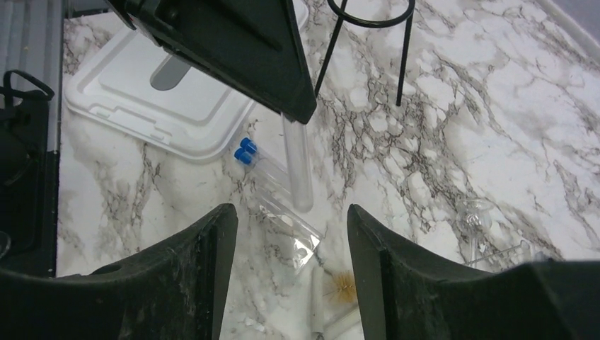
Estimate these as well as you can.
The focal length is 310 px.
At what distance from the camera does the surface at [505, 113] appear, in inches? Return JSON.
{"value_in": 15.0}
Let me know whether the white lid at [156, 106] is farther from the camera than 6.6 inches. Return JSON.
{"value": true}
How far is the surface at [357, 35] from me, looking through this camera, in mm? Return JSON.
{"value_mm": 435}
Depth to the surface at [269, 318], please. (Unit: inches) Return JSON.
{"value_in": 10.7}
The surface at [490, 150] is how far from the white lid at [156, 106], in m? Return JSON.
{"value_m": 0.392}
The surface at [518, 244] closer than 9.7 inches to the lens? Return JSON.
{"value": false}
